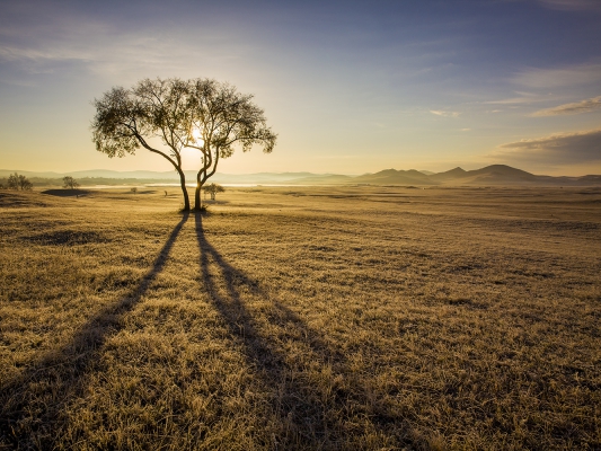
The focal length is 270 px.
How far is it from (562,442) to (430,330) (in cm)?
290

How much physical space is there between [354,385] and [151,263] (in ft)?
30.5

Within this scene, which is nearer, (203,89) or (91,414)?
(91,414)

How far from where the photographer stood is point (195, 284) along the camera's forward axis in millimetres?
8779

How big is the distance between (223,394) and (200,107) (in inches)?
1016

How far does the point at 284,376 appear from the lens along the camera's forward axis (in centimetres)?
459

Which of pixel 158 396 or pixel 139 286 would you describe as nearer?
pixel 158 396

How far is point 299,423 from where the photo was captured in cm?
369

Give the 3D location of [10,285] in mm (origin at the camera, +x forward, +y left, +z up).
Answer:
(7650, 8444, -1758)

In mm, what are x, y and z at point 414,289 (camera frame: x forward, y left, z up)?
(9296, -3802, -2146)

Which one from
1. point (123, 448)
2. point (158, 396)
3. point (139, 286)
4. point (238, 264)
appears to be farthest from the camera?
point (238, 264)

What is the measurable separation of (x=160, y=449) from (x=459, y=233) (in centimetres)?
2292

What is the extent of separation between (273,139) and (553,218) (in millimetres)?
34619

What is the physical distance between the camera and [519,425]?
3837 mm

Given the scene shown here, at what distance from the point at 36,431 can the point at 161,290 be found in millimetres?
4921

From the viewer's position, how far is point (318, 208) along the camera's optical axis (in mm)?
41237

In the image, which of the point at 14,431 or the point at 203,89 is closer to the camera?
the point at 14,431

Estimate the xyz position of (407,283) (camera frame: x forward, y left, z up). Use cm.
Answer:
(980, -377, -206)

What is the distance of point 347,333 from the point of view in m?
6.12

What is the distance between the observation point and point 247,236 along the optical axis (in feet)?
55.8

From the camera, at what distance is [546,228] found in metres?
26.5

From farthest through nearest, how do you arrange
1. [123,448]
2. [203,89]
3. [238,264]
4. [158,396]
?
[203,89], [238,264], [158,396], [123,448]

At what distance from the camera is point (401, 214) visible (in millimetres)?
33998
